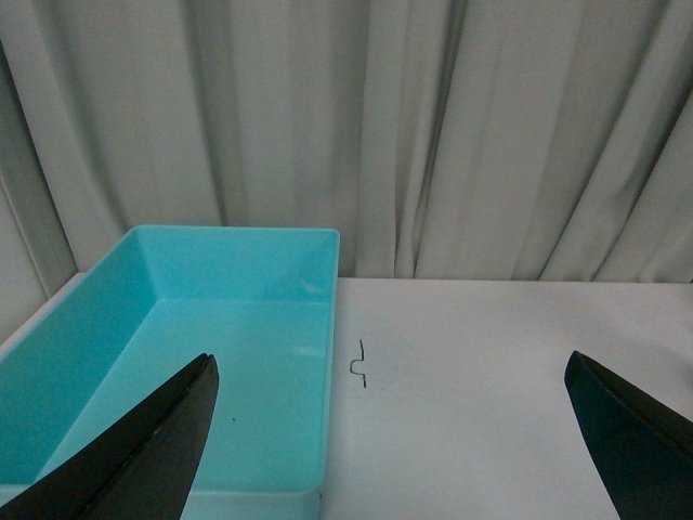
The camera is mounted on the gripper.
distance the surface at (550,262) to the surface at (243,222) = 0.421 meters
the surface at (563,218) distance from viewpoint = 0.563 meters
range to the turquoise bin at (174,358) = 0.463 meters
camera range gap the surface at (243,222) over the surface at (286,351) = 0.088 meters
